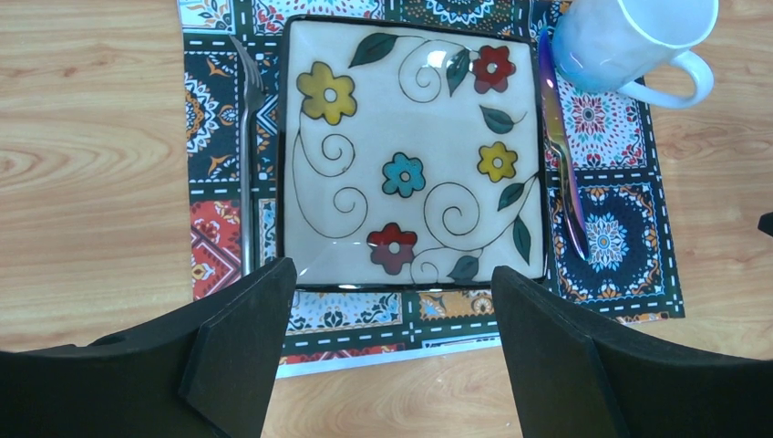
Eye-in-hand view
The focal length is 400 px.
### The distance from the gripper fingertips to the mug is what? Roughly is fine. Use a full sentence.
The Euclidean distance from the gripper fingertips to the mug is 0.27 m.

### Along the gripper's pointing direction, how far is the fingertip plane from the knife? Roughly is fine. Use a full sentence.
The fingertips would draw level with the knife after a forward move of 0.18 m.

### How much more forward travel do the fingers need to be level with the patterned placemat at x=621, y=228? Roughly is fine. Use a full sentence.
To be level with the patterned placemat, the gripper must still advance 0.14 m.

### Compute the lateral displacement of the fork from the center of the fingertips. Roughly is fine. Use a full sentence.
The lateral shift required before the jaws line up with the fork is 0.11 m to the left.

### How far forward until the jaws are level with the square flowered plate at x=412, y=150? Roughly is fine. Use a full sentence.
The gripper's remaining advance to be level with the square flowered plate is 0.17 m.

### Along the gripper's axis, how far is the fork ahead of the jaws? Roughly is fine. Use a full sentence.
Looking down the gripper's axis, the fingertips are behind the fork by 0.14 m.

